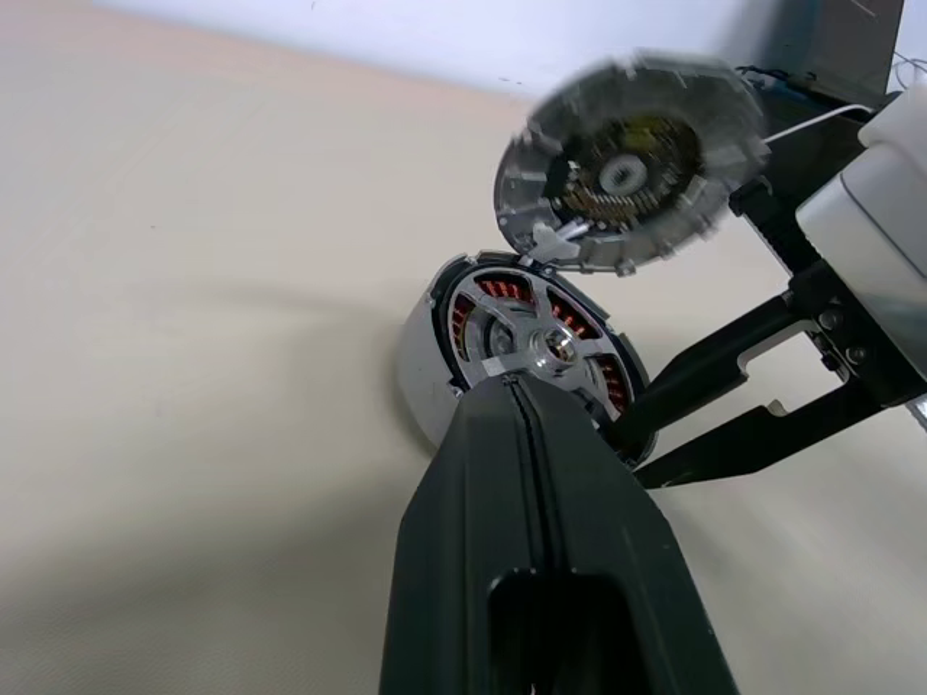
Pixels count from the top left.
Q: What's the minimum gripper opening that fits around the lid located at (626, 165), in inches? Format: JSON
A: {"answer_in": 3.3}
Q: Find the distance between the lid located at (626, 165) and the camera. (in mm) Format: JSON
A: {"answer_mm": 160}
